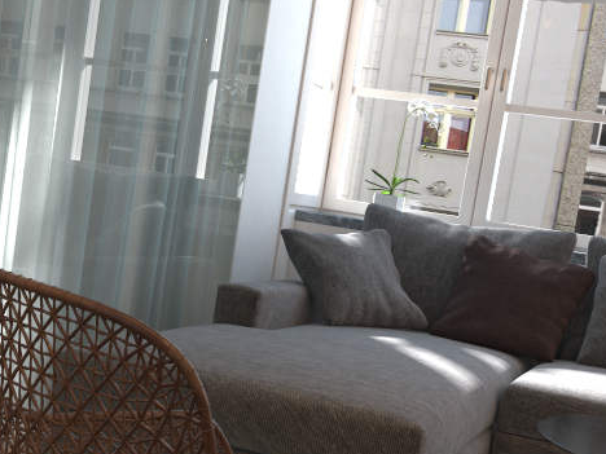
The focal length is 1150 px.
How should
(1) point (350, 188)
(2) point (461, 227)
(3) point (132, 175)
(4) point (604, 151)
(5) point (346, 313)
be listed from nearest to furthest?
(3) point (132, 175), (5) point (346, 313), (2) point (461, 227), (4) point (604, 151), (1) point (350, 188)

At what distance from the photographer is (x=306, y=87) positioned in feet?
15.8

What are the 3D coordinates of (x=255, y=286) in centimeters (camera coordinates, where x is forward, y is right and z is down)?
(376, -16, 20)

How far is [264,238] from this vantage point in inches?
184

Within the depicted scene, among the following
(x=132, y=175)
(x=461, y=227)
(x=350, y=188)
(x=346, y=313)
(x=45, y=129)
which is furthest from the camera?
(x=350, y=188)

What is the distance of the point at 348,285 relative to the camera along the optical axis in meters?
4.09

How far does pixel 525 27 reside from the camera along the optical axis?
61323 millimetres

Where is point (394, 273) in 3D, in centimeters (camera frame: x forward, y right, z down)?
(432, 34, 18)

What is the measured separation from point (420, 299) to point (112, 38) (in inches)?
64.8

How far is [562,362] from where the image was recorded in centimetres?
401

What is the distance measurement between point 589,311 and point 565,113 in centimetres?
108

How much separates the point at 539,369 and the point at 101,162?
62.0 inches

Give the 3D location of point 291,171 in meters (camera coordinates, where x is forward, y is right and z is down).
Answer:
(4.81, -0.05, -0.23)

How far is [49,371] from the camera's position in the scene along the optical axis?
321 centimetres

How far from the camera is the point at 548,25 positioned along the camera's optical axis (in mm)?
60752

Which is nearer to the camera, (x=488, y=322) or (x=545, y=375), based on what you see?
(x=545, y=375)

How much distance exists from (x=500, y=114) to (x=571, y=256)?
911mm

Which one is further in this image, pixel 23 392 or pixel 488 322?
pixel 488 322

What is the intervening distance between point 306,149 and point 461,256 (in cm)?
3160

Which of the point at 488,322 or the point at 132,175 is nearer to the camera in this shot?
the point at 132,175

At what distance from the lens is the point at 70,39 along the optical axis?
10.1 ft

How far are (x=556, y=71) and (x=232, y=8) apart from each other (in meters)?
58.4

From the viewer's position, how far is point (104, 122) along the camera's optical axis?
3.31 metres
